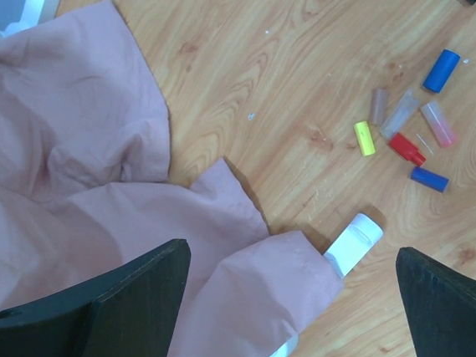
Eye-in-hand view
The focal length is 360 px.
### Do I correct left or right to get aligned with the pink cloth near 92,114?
left

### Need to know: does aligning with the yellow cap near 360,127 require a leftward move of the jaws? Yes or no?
no

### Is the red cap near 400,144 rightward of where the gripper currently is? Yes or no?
yes

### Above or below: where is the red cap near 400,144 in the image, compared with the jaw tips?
above

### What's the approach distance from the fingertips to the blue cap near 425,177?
13.7cm

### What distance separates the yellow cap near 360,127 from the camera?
32.1cm

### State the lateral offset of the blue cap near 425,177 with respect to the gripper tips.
11.2cm right

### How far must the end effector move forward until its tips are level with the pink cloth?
29.4cm

